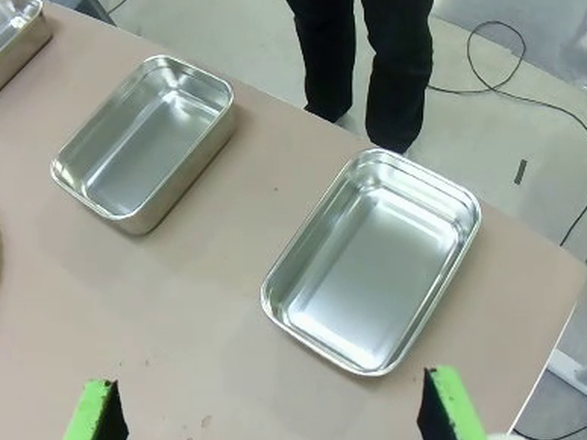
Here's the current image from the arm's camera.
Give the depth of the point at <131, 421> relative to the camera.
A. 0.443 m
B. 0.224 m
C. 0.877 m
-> A
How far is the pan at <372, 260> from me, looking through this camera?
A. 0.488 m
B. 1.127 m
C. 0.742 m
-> A
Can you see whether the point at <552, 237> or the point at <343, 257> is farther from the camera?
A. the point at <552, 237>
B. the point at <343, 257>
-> A
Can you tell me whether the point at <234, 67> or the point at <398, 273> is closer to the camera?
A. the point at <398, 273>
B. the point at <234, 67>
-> A
